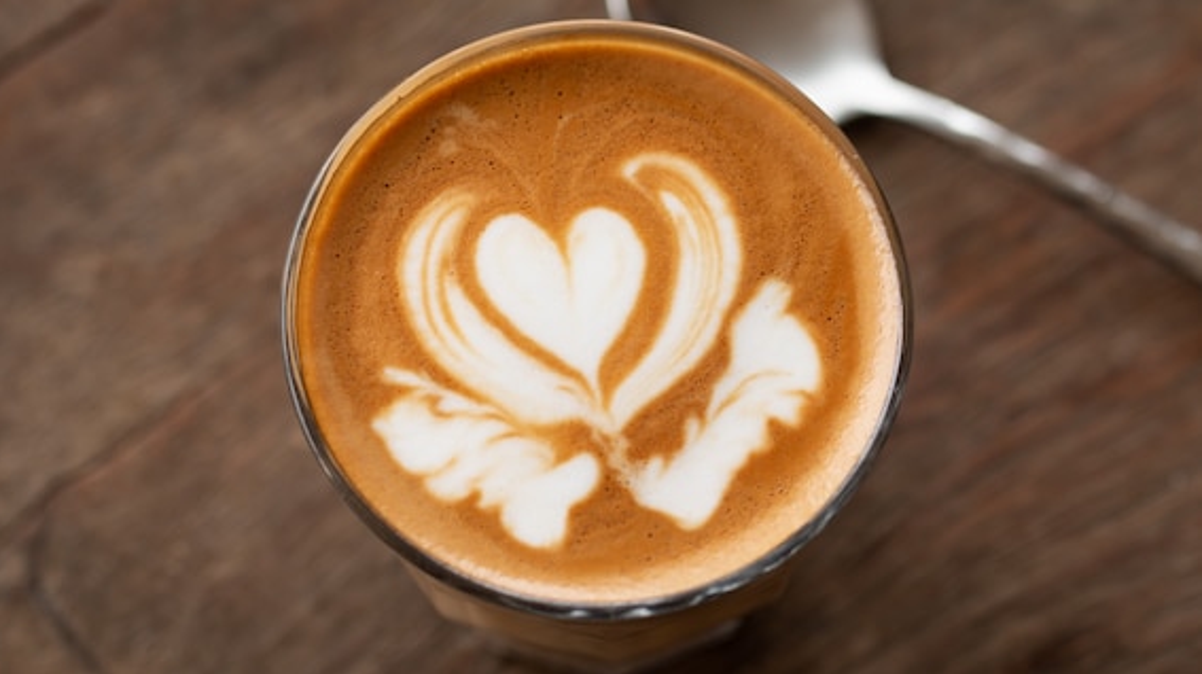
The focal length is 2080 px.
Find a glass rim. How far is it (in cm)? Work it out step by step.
Position in the image: (581, 605)
Edge pixels: (458, 49), (713, 596)
Span in pixels = √((713 − 458)² + (596 − 49)²) = 604 px
Real span ≈ 8.1 cm
Distance = focal length × real span ÷ span in pixels = 2080 × 8.1 ÷ 604 = 27.9 cm
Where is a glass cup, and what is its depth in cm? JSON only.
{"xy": [594, 619], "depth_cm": 27.7}
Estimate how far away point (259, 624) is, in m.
0.342
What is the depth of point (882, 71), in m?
0.350
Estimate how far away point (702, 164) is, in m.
0.295
